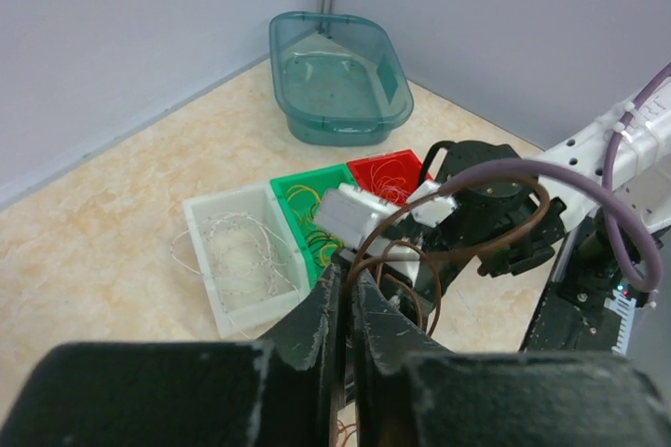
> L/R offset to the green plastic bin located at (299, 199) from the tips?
6.8 cm to the left
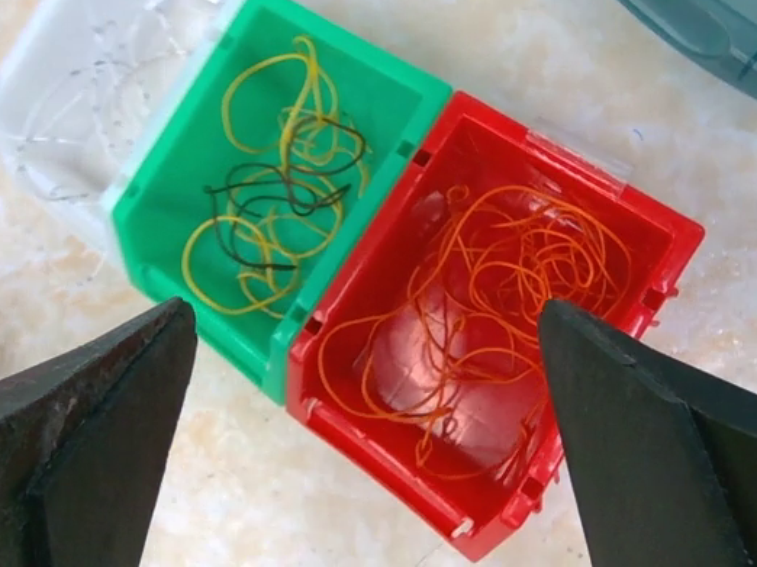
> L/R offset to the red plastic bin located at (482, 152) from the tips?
4.9 cm to the right
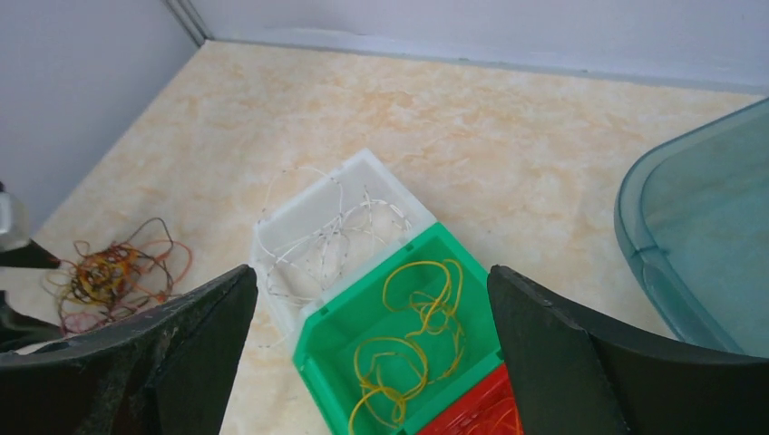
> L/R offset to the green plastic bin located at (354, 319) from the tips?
2.3 cm to the left
